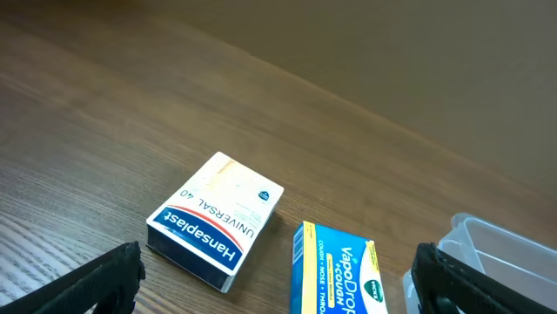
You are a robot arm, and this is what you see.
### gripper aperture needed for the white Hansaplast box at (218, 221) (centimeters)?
roughly 7.8 centimeters

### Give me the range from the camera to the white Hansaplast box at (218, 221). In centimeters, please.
Somewhere near 23.2 centimeters.

